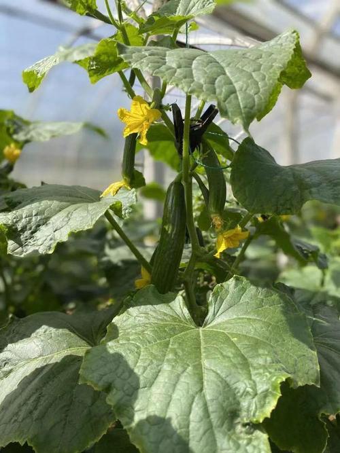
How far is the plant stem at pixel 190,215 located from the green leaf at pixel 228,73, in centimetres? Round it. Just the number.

22

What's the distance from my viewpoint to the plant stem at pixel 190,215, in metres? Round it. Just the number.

0.95

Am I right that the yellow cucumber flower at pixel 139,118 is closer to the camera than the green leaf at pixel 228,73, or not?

no

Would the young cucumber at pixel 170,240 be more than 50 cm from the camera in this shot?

yes

